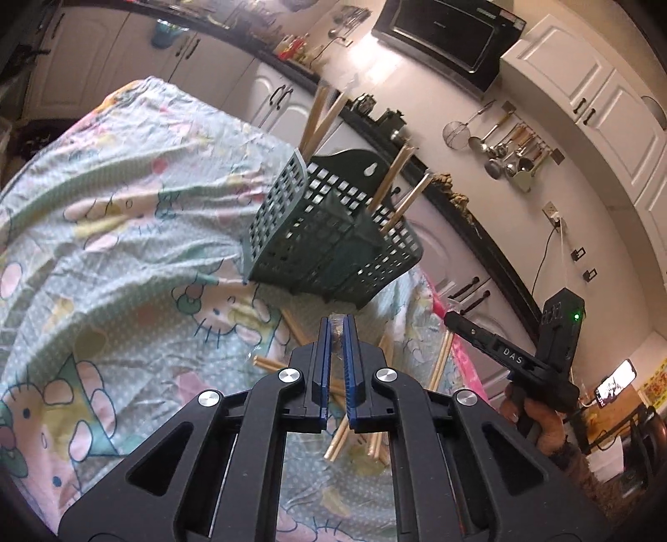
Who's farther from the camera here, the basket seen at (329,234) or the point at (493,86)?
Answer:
The point at (493,86) is more distant.
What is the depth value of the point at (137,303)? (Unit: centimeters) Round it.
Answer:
Maybe 14 centimetres.
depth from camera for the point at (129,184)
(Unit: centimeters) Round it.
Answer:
Somewhere near 20 centimetres.
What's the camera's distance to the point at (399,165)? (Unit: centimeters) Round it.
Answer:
27 centimetres, roughly.
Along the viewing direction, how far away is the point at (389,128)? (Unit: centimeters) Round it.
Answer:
The camera is 120 centimetres from the point at (389,128).
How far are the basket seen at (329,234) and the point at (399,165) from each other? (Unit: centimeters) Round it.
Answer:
I get 13 centimetres.
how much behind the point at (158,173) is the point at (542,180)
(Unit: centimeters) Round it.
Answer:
It's 69 centimetres farther away.
